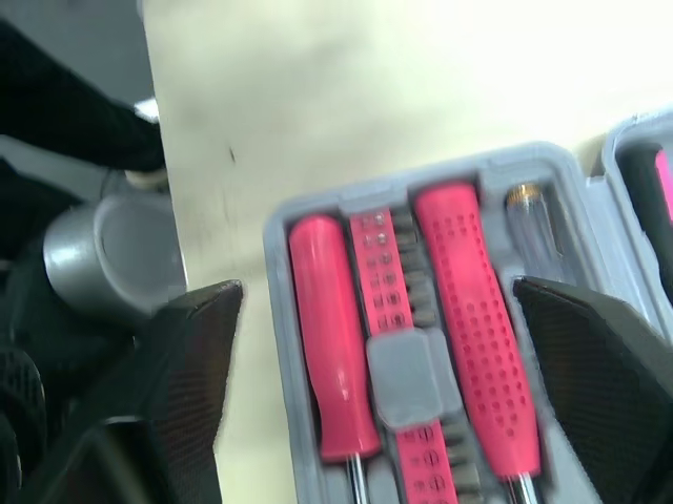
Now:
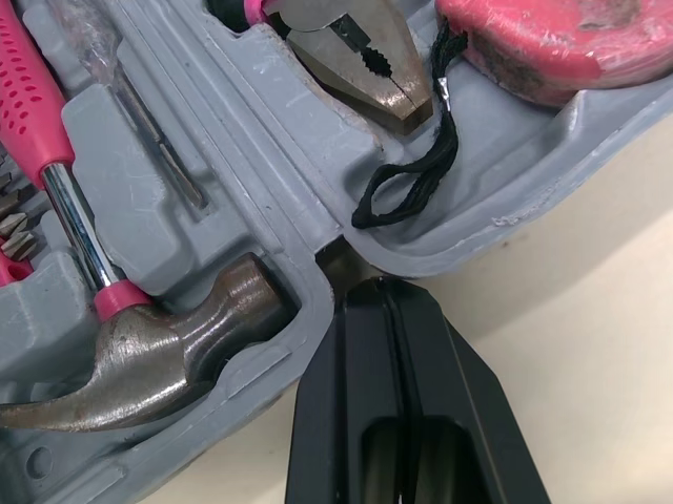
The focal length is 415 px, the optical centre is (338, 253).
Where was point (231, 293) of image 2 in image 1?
out of view
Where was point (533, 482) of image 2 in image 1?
on the gripper
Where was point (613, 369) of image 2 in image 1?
out of view
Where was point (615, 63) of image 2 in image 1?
out of view
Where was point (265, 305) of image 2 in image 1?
out of view
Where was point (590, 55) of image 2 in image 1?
out of view
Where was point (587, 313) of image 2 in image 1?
out of view
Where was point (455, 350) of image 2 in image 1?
on the gripper
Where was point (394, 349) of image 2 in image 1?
on the gripper
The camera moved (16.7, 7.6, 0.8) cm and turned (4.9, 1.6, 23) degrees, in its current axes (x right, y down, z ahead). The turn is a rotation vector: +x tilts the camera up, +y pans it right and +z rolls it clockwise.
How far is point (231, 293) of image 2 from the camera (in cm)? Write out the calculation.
Match in image 1: out of view, so can't triangulate
Depth ≈ 9.5 cm
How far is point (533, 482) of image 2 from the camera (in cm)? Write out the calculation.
Match in image 1: it moves with the camera, so can't triangulate
Depth ≈ 5.3 cm
